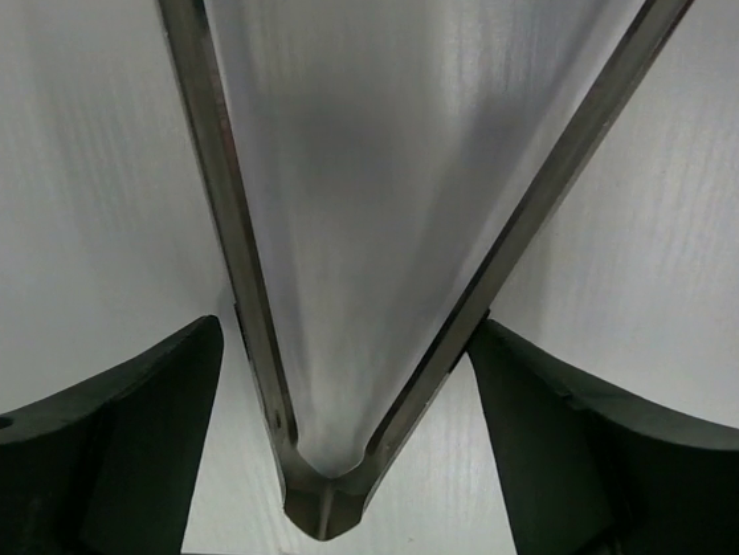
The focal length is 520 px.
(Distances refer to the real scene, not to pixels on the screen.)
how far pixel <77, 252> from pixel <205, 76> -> Around 0.065 m
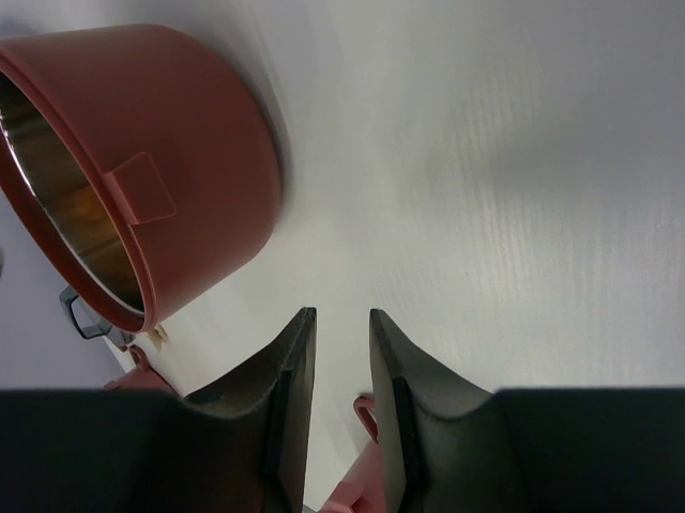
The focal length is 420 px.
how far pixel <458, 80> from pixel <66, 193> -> Around 0.236 m
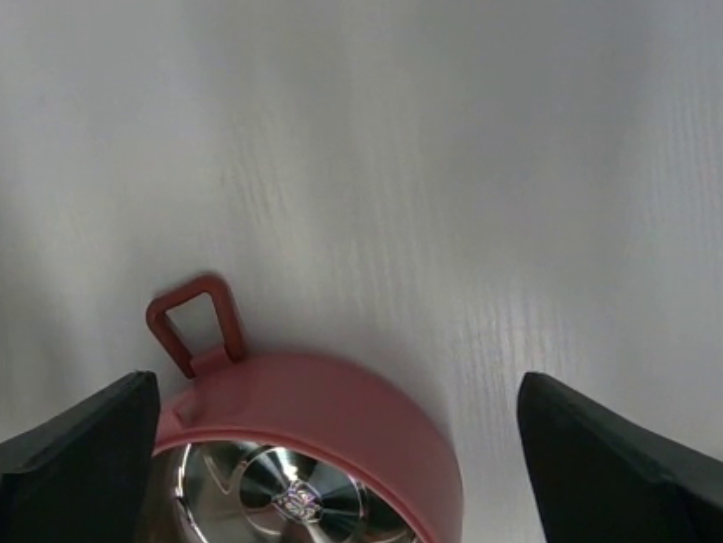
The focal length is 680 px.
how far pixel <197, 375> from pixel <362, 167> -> Around 0.110 m
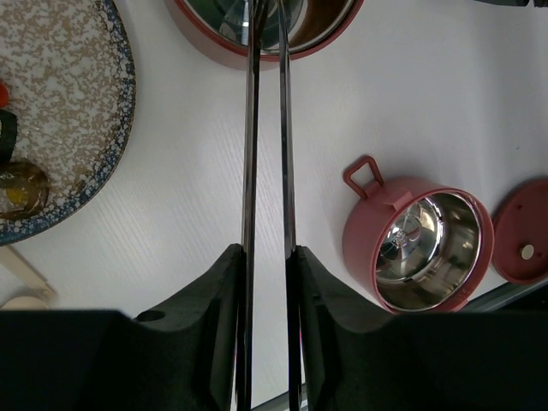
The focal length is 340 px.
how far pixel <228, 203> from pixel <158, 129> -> Around 0.094 m
